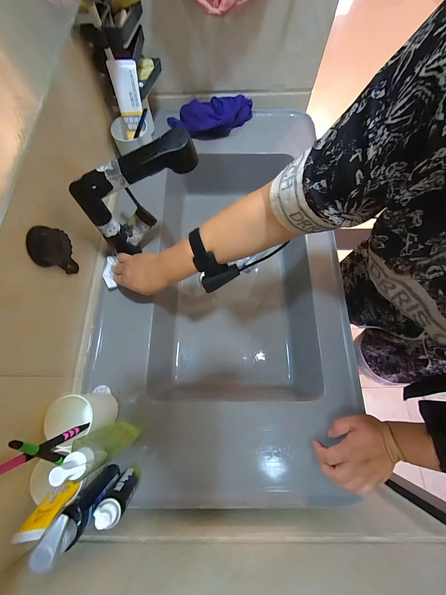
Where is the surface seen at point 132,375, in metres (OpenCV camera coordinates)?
(-0.175, 0.151, 0.454)

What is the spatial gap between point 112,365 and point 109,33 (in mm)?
604

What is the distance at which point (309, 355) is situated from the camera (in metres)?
0.50

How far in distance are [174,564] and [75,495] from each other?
0.493 feet

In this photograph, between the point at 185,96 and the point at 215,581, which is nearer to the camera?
the point at 215,581

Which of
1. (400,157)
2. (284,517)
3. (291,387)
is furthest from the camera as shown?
(291,387)

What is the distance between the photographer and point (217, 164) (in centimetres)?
64.1

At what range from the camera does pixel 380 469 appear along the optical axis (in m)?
0.36

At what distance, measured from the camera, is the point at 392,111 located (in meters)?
0.16

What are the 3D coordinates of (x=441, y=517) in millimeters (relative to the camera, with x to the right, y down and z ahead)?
(338, 341, 363)

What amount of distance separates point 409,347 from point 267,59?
73.4cm

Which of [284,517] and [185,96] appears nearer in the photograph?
[284,517]

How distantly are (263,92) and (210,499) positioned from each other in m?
0.92

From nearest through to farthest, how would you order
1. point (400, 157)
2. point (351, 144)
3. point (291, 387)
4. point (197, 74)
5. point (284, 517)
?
point (400, 157), point (351, 144), point (284, 517), point (291, 387), point (197, 74)

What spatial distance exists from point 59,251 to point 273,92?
684 mm

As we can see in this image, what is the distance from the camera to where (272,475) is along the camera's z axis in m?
0.39

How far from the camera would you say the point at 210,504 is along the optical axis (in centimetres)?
36.5

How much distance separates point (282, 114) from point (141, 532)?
953 mm

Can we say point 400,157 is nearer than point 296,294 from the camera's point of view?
Yes

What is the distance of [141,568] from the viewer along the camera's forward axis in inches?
11.15

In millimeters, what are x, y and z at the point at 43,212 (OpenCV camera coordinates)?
(-290, -137, 378)

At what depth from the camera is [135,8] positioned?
439mm

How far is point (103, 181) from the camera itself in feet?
1.14
